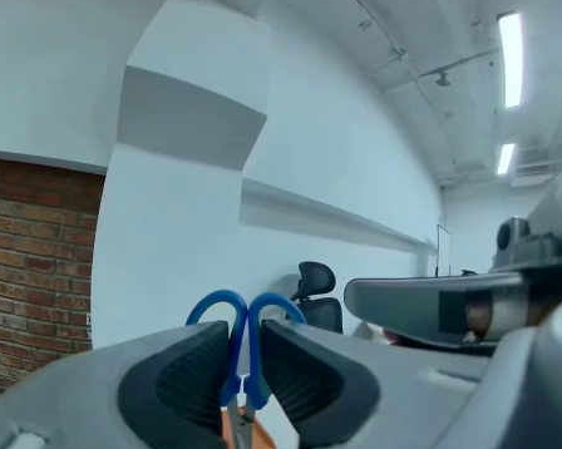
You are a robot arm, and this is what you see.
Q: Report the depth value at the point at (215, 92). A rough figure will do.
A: 17 in
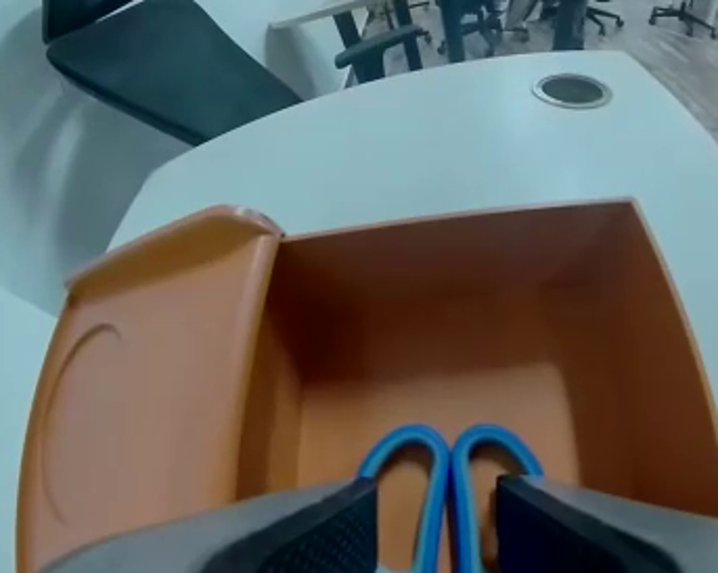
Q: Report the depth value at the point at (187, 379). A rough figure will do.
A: 4 in
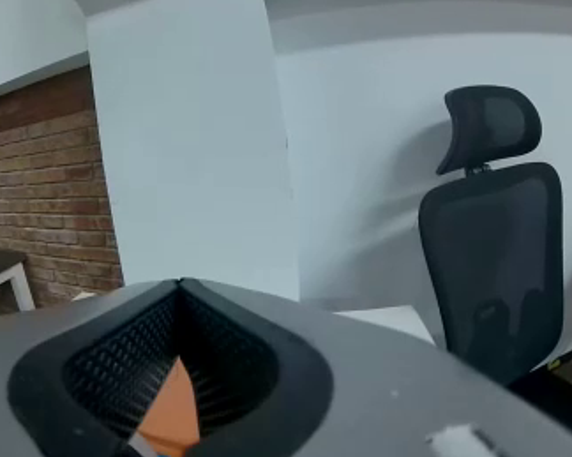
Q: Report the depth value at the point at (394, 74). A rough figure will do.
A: 25 in
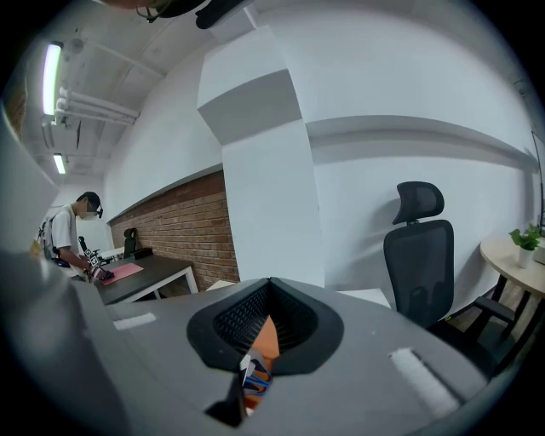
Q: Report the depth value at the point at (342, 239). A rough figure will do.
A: 25 in
